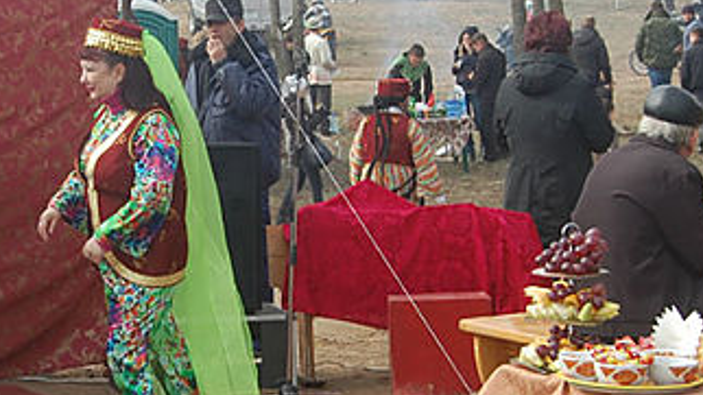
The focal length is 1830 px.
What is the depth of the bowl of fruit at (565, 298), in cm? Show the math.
Endpoints: (525, 307), (618, 307)
Physical size ≈ 22.4 cm
Size in pixels = 618 - 525 = 93 px
Distance = focal length * physical size / size in pixels = 1830 * 22.4 / 93 = 440.8 cm
